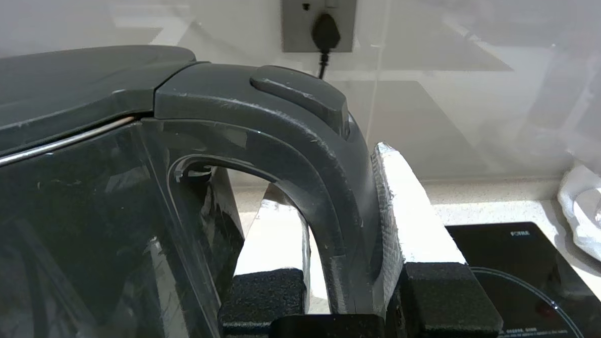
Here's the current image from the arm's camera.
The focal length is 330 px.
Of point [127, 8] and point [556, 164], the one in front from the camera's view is point [127, 8].
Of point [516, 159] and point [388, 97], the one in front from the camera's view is point [388, 97].
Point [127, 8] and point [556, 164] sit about 27.2 inches from each other.
